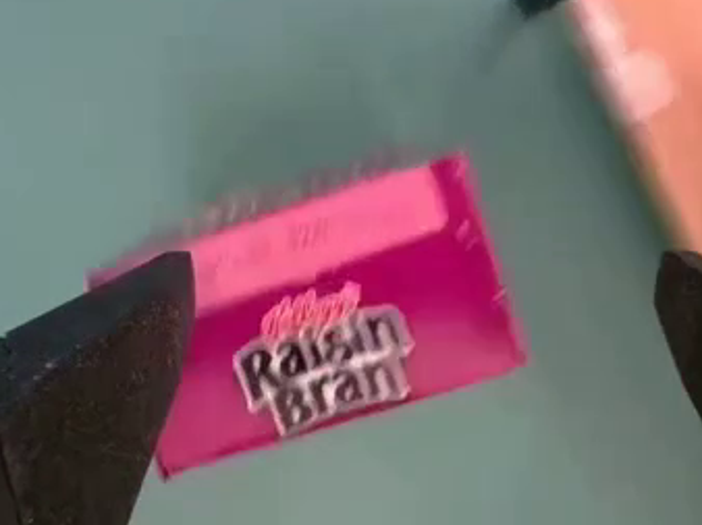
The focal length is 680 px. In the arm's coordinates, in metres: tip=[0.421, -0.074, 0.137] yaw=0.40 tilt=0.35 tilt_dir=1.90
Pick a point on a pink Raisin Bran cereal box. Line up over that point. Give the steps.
Pink Raisin Bran cereal box: pixel (356, 320)
Going straight down, the gripper lands at: (435, 277)
Gap right in the image ≈ -0.014 m
Gap up in the image ≈ -0.008 m
Image right, in the arm's axes = (cos(yaw), sin(yaw)) = (cos(0.40), sin(0.40)) = (0.921, 0.389)
Image up, in the arm's axes = (-sin(yaw), cos(yaw)) = (-0.389, 0.921)
Move = gap right × image right + gap up × image up = -0.014 × (0.921, 0.389) + (-0.008) × (-0.389, 0.921) = (-0.010, -0.013) m
New position = tip + move = (0.421, -0.074) + (-0.010, -0.013) = (0.411, -0.087) m
Length of the move = √((-0.010)² + (-0.013)²) = 0.016 m
Already lined up (within 0.02 m)? 0.016 < 0.02, so yes
